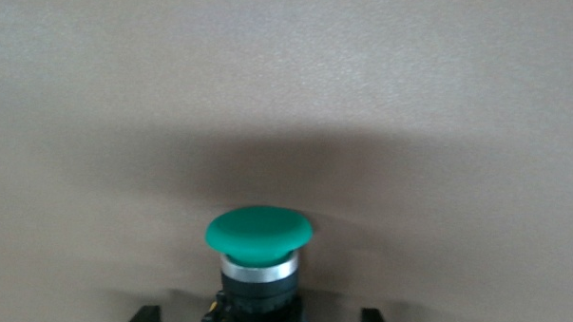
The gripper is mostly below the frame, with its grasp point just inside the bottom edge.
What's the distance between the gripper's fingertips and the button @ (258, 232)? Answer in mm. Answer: 54 mm.
